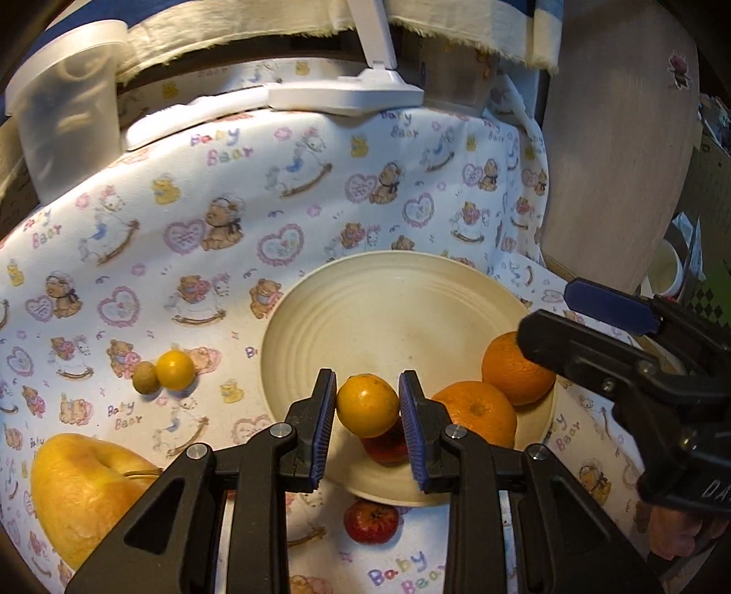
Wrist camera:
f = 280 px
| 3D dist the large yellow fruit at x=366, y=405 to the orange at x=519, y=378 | 9.2 cm. |
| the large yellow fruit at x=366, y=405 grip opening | 2.8 cm. |
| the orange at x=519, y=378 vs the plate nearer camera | The orange. |
